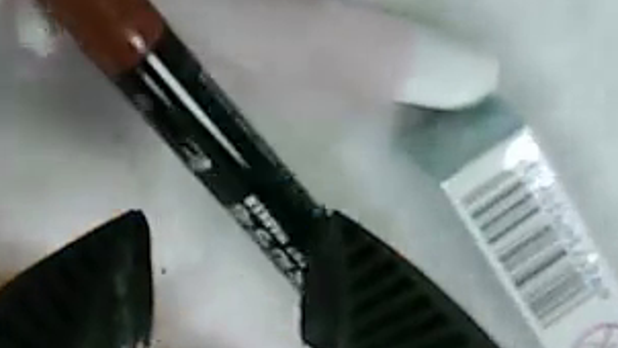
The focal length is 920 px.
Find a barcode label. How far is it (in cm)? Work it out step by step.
Location: (526, 234)
Endpoints: (499, 266), (564, 223)
Span in pixels = √((564 − 499)² + (266 − 223)²) = 78 px
True span ≈ 1.4 cm
Depth = focal length × true span ÷ span in pixels = 920 × 1.4 ÷ 78 = 16.5 cm
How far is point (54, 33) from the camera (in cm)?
13.5
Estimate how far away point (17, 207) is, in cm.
14.6
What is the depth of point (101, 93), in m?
0.143
